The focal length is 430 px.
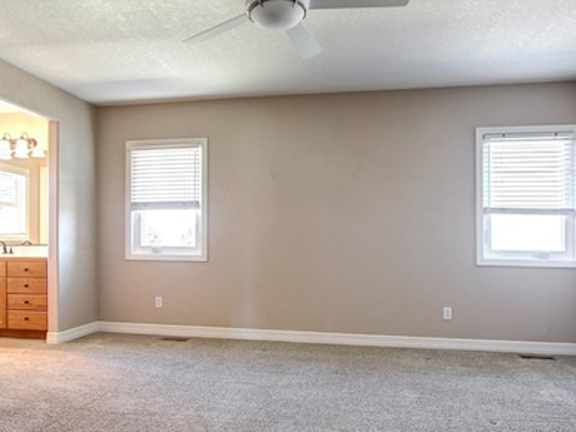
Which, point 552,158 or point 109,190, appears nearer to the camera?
point 552,158

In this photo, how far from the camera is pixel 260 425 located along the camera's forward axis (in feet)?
8.10

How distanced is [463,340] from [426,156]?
1.88 metres

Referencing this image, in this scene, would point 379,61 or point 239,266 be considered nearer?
point 379,61

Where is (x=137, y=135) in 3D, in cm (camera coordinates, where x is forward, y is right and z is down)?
(509, -176, -92)

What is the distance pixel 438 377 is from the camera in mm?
3382

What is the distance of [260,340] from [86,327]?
1.99 meters

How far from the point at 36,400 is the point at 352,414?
2093mm

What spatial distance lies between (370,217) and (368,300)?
2.84 ft

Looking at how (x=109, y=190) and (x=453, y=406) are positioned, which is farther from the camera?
(x=109, y=190)

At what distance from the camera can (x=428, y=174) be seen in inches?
175

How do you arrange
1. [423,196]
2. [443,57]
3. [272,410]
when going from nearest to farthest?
[272,410]
[443,57]
[423,196]

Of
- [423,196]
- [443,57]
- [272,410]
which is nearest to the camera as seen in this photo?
[272,410]

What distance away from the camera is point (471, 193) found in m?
4.38

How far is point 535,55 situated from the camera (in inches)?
146

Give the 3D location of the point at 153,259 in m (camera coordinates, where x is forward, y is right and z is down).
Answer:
(4.95, -1.55, 0.50)

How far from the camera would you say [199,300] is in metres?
4.82

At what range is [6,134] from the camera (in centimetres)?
530

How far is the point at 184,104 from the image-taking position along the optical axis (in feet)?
16.4

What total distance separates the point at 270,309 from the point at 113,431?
2463mm

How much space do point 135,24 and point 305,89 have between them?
189 cm

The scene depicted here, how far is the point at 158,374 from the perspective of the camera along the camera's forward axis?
133 inches

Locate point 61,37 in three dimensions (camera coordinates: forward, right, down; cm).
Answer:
(340, -175, -137)
